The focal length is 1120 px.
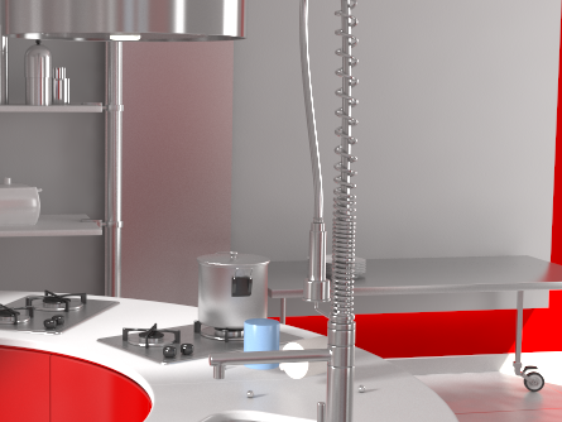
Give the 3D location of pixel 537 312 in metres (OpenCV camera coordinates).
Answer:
(1.37, 0.55, 6.24)

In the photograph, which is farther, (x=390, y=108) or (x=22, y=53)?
(x=390, y=108)

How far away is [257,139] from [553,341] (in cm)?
212

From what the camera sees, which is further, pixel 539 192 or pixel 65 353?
pixel 539 192

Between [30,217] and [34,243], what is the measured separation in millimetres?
452

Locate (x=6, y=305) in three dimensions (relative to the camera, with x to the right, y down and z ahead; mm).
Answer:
(-794, 274, 3196)

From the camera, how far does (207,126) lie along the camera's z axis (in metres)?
5.20

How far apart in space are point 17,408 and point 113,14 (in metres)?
1.04

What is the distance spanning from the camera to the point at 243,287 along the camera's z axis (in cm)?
281

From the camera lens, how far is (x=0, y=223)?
15.1 feet

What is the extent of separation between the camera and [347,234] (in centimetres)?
168

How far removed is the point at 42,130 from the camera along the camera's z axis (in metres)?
5.05

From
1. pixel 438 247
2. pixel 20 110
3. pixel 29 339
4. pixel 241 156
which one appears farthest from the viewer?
pixel 438 247

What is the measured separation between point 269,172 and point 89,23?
2.82 meters

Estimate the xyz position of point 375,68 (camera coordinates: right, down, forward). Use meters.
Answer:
(0.45, -0.69, 5.49)

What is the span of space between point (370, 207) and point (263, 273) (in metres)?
2.76

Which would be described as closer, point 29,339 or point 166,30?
point 166,30

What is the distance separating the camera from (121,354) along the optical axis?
2.69 m

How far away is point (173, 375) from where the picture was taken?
2508 millimetres

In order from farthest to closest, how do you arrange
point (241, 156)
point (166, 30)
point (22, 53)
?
point (241, 156)
point (22, 53)
point (166, 30)

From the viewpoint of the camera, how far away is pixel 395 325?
6006mm

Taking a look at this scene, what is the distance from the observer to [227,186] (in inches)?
207

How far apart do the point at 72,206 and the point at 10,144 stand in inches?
15.9
